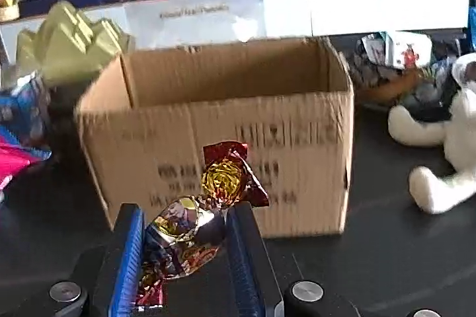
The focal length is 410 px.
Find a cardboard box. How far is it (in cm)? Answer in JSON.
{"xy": [297, 152], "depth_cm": 31.9}
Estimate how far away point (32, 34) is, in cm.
61.1
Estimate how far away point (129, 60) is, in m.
0.46
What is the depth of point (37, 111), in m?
0.51
